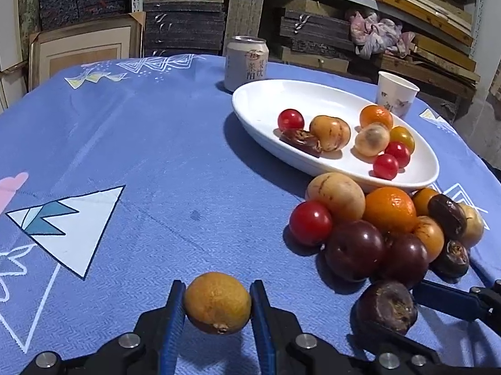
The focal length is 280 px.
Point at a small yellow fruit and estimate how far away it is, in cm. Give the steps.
Position in the image: (216, 301)
Endpoints: (183, 303), (250, 303)
Span in the image = 250 - 183 = 67 px
True span: about 2.7 cm
Depth = focal length * true span / span in the image = 280 * 2.7 / 67 = 11.3 cm
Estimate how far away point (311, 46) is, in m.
1.09
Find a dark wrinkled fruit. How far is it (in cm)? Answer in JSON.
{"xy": [386, 303], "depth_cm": 13.2}
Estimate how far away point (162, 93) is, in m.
0.38
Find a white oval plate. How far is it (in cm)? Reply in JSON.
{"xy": [259, 102], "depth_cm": 32.3}
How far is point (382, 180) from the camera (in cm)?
18.9
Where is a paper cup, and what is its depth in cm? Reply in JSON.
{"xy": [396, 92], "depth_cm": 31.8}
